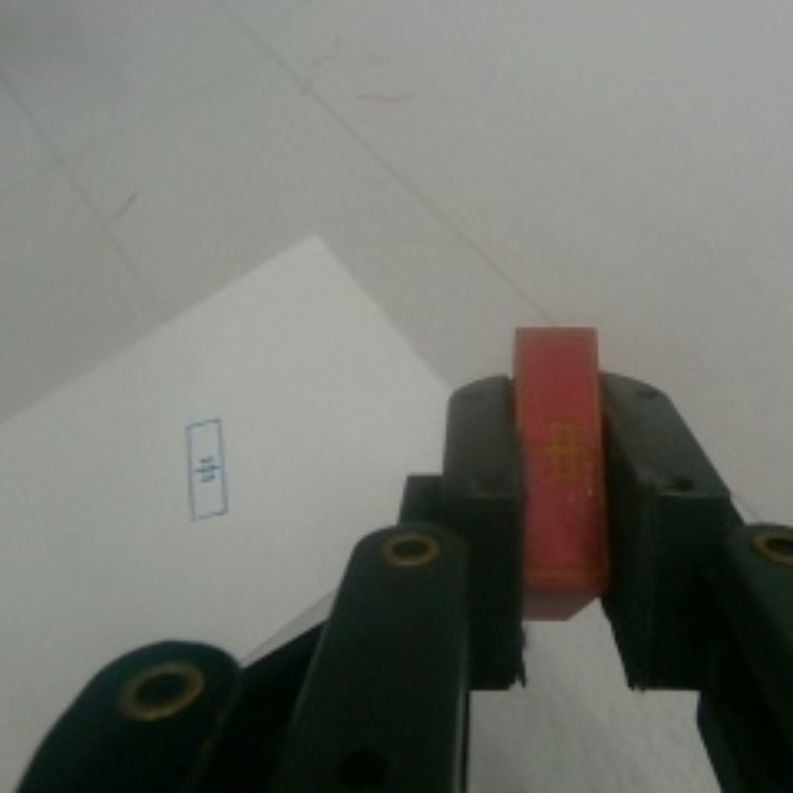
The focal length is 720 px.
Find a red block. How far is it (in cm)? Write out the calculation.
Pixel: (553, 351)
Edge pixels: (554, 327), (568, 617)
Size in pixels = √((568 - 554)² + (617 - 327)²) = 290 px
Physical size ≈ 4.1 cm
Depth = focal length × physical size / size in pixels = 720 × 4.1 / 290 = 10.2 cm
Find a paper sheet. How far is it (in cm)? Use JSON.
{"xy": [150, 517], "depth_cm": 19.5}
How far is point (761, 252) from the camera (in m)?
0.22
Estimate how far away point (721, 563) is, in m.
0.07
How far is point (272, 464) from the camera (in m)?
0.20
